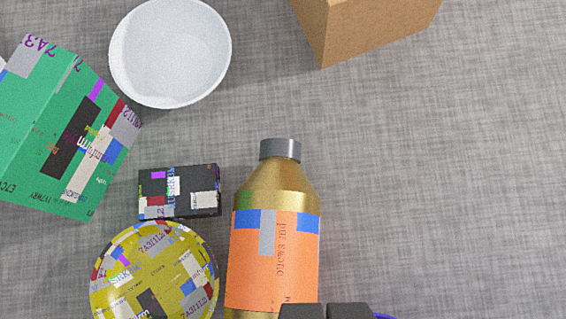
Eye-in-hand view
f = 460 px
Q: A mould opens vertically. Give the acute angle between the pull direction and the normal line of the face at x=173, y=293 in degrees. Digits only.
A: 0
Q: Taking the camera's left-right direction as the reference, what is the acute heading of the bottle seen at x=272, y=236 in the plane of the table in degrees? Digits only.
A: 87
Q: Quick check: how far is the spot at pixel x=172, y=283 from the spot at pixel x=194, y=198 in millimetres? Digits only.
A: 65
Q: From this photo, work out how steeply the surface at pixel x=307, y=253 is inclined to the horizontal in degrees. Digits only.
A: 47
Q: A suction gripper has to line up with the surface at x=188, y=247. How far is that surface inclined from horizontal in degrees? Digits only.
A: 37
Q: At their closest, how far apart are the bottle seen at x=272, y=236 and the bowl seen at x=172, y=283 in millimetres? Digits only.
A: 6
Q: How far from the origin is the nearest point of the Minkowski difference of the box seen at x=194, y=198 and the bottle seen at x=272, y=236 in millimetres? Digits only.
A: 14
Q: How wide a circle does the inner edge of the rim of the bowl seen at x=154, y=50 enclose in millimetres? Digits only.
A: 91
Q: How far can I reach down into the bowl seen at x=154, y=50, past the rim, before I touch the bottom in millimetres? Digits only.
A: 24
